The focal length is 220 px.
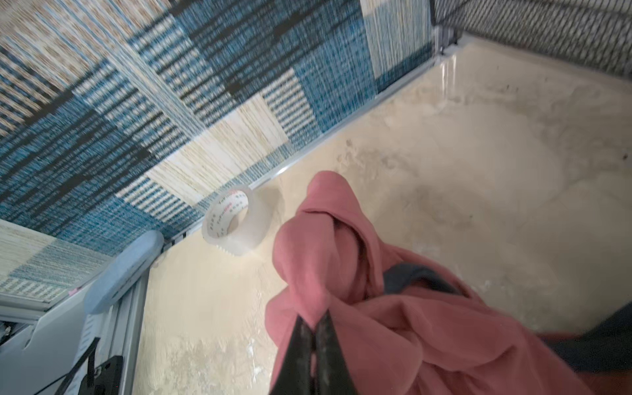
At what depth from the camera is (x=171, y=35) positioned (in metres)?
0.30

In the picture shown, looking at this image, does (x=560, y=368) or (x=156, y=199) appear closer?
(x=560, y=368)

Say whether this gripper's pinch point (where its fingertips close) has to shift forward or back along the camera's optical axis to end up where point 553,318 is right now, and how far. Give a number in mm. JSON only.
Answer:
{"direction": "forward", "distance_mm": 83}

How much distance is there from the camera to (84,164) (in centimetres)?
36.3

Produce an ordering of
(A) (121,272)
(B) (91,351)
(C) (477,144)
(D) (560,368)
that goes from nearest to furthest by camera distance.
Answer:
(D) (560,368), (C) (477,144), (B) (91,351), (A) (121,272)

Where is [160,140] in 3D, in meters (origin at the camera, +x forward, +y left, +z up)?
(0.379, 0.260, 0.087)

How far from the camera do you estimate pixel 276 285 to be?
294 millimetres

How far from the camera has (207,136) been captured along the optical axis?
40.4 centimetres

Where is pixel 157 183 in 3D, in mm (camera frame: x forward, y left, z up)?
(428, 298, 20)

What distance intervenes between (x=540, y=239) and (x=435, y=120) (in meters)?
0.19

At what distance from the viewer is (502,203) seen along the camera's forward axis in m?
0.23

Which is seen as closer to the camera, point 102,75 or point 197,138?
point 102,75

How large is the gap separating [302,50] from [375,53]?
0.15 metres

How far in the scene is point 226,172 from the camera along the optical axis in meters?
0.46

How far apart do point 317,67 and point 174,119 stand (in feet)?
0.84

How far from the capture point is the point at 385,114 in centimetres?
37.2

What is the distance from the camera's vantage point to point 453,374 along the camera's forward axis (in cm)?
14.8

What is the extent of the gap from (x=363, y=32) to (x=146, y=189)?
1.583ft

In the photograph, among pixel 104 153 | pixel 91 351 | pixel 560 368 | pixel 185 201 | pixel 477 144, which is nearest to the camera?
pixel 560 368

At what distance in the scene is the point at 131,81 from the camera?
1.040 ft

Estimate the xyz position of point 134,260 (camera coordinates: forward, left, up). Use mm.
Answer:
(404, 324, -112)

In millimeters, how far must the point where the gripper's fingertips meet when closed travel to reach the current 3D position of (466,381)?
130

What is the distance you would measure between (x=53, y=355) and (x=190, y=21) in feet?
1.94

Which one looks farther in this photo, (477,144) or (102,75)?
(102,75)

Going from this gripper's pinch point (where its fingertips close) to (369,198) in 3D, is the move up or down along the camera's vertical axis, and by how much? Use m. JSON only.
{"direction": "up", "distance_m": 0.045}

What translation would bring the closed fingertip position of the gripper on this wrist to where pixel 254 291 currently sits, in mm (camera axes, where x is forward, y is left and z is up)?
(209, 78, -73)

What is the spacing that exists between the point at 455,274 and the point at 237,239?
0.868 feet
